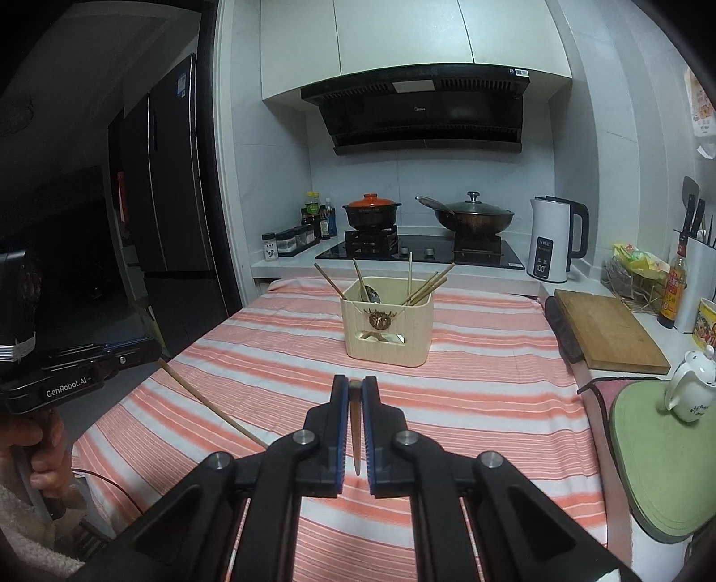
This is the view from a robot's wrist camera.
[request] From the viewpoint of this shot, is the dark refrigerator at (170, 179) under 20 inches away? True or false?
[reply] False
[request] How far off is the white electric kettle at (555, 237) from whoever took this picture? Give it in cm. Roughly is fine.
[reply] About 60 centimeters from the camera.
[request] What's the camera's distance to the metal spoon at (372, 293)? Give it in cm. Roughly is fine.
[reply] 59 centimeters, roughly.
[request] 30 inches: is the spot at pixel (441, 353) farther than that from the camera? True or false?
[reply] False
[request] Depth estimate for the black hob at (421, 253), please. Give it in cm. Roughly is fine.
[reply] 97 centimeters or so.
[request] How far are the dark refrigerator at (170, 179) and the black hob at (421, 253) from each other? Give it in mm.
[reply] Estimated: 1156 millimeters.
